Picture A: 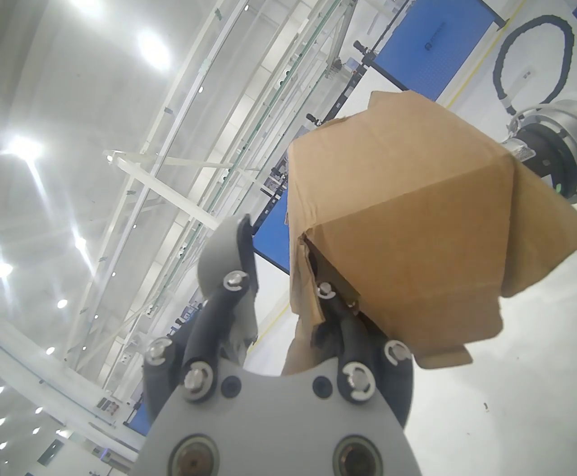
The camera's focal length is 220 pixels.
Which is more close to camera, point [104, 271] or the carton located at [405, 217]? The carton located at [405, 217].
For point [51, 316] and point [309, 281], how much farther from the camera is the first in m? 4.51 metres.
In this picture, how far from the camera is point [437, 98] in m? 2.62 metres.
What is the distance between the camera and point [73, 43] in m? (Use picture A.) 2.57 metres.
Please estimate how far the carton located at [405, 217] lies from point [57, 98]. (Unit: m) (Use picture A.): 4.71 metres.
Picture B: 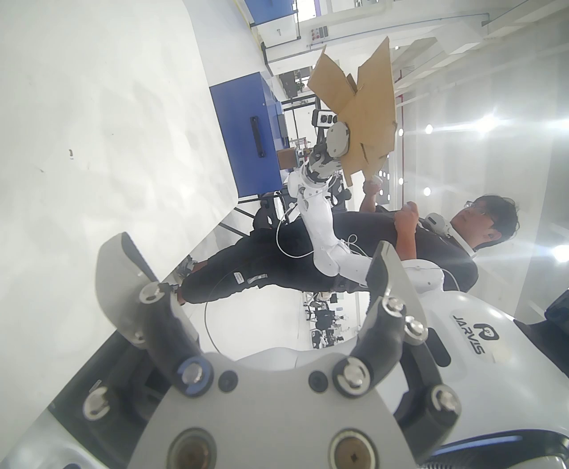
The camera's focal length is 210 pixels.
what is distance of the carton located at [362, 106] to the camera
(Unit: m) 0.30 metres.
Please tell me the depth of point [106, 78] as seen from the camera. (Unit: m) 0.29 metres.
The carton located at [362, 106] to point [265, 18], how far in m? 5.94 metres.
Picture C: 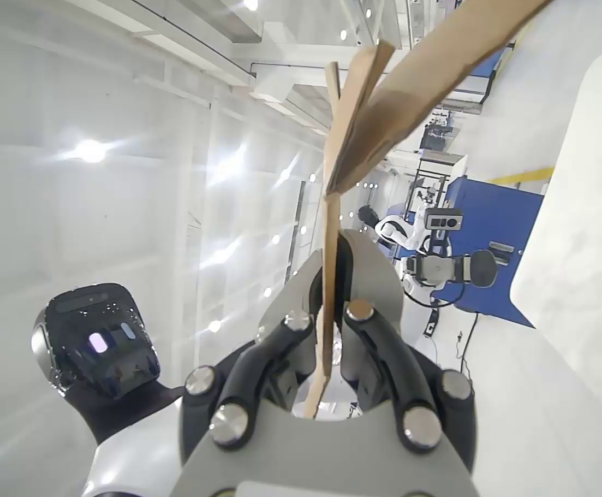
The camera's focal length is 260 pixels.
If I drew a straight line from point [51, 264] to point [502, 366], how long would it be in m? 4.52 metres.
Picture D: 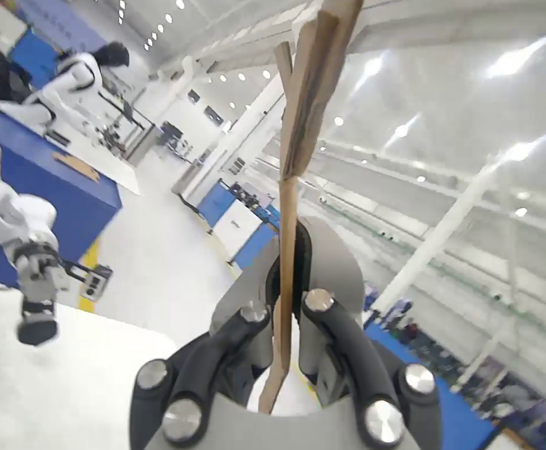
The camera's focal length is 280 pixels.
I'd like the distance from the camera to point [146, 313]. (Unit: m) 2.31 metres.
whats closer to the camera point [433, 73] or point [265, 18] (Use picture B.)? Point [265, 18].
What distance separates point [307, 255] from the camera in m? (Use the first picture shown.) 0.09 metres.
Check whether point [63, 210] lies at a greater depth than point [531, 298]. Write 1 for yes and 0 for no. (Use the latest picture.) 0
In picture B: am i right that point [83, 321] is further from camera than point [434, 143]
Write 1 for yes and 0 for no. 0
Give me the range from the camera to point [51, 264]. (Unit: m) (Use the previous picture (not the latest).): 3.04 metres.
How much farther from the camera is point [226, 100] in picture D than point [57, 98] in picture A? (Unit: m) 4.25 metres.
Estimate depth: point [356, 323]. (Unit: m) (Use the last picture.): 0.08 metres.
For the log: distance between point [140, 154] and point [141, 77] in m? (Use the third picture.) 0.98 metres.
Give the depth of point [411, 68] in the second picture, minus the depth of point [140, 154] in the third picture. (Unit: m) 1.83 metres.
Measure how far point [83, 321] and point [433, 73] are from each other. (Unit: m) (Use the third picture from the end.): 7.84 metres.
